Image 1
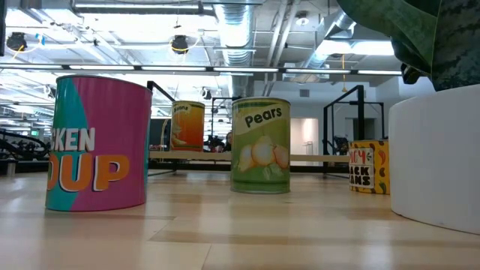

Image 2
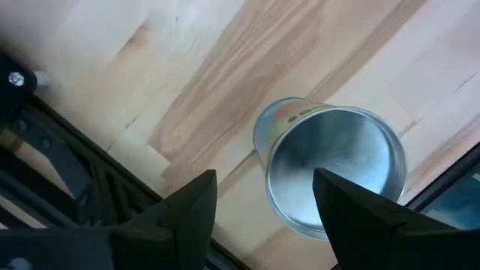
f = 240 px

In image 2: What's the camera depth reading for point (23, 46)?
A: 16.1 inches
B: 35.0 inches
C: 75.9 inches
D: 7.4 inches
D

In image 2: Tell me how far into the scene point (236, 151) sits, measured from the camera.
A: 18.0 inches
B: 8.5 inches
B

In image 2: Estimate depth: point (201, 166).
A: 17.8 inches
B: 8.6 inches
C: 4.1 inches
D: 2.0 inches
B

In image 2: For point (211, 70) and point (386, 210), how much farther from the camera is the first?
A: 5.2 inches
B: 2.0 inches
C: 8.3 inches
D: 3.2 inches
A

